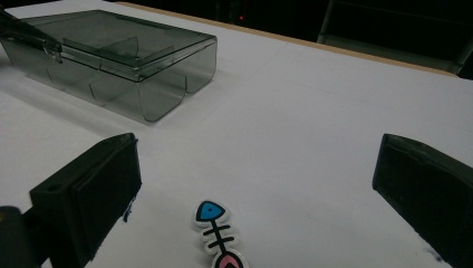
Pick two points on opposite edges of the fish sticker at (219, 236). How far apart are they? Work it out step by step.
Physical size ≈ 1.4 cm
Endpoints: (206, 241), (231, 232)
Size in the image = √((231 - 206)² + (241 - 232)²) = 27 px
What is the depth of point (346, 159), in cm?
19.8
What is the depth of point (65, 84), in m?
0.232
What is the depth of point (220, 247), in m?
0.125
